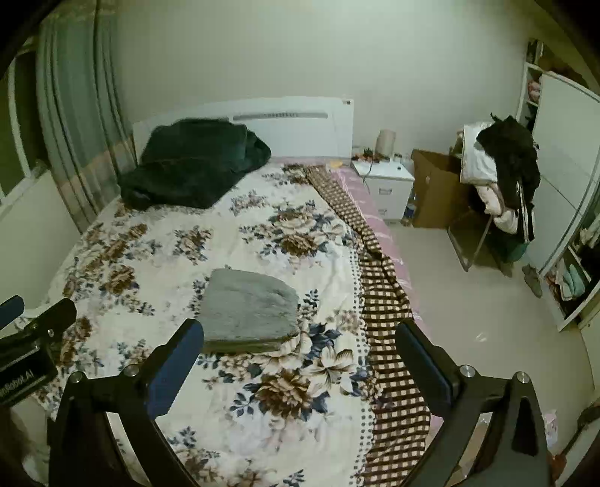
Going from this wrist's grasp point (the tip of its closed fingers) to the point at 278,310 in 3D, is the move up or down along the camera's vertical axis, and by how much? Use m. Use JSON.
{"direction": "down", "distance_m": 0.123}

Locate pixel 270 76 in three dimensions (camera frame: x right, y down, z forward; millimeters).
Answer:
(-201, -1272, 1288)

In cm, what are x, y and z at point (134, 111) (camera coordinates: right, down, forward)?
(-139.2, -121.3, 129.4)

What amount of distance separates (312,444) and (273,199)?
1.077m

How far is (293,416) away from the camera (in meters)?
0.485

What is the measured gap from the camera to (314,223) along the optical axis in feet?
3.385

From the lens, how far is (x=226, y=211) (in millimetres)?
1103

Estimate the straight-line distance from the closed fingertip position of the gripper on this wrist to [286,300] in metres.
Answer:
0.543

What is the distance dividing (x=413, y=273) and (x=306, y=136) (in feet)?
4.145

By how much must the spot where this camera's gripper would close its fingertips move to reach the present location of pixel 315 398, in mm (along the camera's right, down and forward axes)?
(43, 341, 388)

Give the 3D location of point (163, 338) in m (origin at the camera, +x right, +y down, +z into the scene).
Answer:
(-0.442, 0.277, 0.623)

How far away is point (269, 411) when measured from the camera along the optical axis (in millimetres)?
493

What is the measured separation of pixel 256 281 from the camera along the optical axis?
0.699 m

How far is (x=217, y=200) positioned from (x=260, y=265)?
0.548m

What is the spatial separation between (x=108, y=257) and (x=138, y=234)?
20.1 centimetres

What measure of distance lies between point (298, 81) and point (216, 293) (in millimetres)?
1540

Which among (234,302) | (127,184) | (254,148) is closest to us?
(234,302)

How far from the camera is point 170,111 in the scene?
4.462 feet

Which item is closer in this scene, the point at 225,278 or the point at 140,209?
the point at 225,278

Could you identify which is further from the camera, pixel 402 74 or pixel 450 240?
pixel 450 240

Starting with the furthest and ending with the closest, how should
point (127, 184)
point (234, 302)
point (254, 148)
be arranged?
1. point (254, 148)
2. point (127, 184)
3. point (234, 302)

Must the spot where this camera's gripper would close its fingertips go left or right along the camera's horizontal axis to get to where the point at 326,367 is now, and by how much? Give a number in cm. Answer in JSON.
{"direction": "right", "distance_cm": 7.6}

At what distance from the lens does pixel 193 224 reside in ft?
3.350

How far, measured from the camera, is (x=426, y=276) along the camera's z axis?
1.464 meters

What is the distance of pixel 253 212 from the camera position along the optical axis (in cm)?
109.0

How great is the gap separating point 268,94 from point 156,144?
2.822 feet
